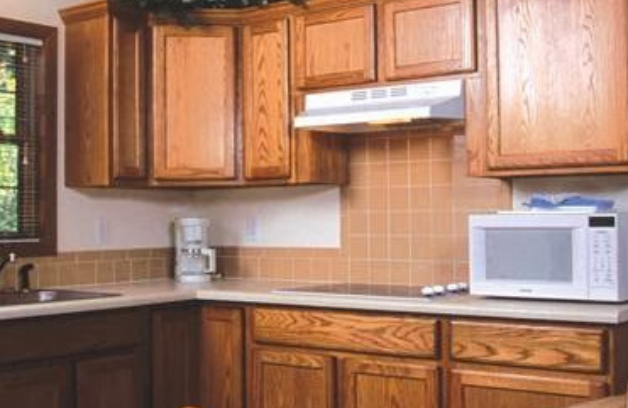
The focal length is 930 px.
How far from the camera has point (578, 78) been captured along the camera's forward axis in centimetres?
318

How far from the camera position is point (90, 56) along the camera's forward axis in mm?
4076

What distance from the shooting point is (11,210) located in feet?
13.2

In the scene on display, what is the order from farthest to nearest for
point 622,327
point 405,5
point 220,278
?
point 220,278 → point 405,5 → point 622,327

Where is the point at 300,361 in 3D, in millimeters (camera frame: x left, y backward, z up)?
(50, -3564, -604)

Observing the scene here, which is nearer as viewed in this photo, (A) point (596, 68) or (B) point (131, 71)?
(A) point (596, 68)

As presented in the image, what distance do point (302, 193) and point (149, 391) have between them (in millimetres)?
1182

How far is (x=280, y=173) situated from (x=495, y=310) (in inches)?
50.0

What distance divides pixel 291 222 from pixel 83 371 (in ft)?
4.31

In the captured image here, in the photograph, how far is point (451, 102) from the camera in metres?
3.46

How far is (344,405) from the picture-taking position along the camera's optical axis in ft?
11.3

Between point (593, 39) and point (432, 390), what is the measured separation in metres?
1.34

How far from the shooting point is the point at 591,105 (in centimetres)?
316

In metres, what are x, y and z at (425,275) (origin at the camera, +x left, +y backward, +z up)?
(-0.48, -3.94, -0.30)

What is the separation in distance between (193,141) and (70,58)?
2.20ft

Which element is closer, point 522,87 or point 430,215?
point 522,87

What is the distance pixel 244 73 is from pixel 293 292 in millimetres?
1021

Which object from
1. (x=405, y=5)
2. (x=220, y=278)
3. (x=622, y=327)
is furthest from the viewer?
(x=220, y=278)

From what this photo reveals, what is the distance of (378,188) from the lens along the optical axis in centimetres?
408

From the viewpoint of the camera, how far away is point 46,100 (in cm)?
412

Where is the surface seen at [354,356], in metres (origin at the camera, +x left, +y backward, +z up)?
(-0.15, -3.43, -0.56)

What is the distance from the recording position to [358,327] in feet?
11.2

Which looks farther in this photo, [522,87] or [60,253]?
[60,253]
